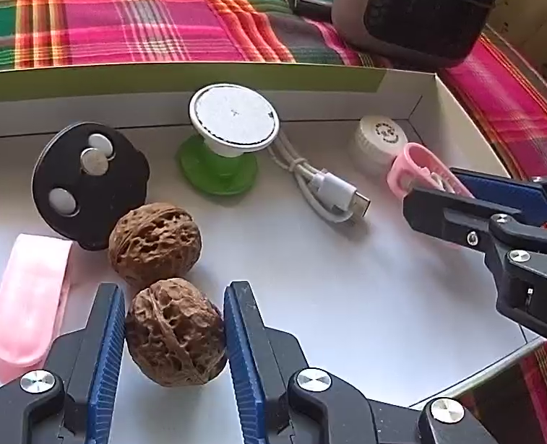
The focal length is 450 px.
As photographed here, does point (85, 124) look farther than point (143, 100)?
No

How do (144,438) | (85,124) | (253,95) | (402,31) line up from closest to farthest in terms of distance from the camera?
1. (144,438)
2. (85,124)
3. (253,95)
4. (402,31)

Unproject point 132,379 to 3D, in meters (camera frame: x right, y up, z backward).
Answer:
(-0.041, -0.050, -0.127)

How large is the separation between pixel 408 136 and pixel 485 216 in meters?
0.098

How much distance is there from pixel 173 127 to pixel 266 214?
5.7 centimetres

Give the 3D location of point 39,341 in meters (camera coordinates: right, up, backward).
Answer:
(-0.058, -0.032, -0.100)

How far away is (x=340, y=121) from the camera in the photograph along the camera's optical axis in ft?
0.748

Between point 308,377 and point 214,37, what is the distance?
217mm

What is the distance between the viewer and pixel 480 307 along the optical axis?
18.9 cm

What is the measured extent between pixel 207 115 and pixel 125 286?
0.067 meters

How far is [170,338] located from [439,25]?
10.40 inches

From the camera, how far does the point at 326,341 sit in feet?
0.515

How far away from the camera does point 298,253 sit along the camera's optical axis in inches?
6.88

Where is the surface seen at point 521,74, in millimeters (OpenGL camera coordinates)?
(259, 136, -384)

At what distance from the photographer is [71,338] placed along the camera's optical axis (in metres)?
0.090

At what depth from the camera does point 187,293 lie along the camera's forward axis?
11.8cm

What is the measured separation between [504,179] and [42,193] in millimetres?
184

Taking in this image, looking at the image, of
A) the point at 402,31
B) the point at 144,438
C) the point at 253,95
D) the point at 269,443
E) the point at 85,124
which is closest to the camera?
the point at 269,443

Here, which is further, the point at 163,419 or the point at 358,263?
the point at 358,263

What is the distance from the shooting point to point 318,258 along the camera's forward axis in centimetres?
17.6

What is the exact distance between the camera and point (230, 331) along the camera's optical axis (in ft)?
0.351

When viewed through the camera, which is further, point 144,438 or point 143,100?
point 143,100

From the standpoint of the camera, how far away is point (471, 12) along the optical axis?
261mm
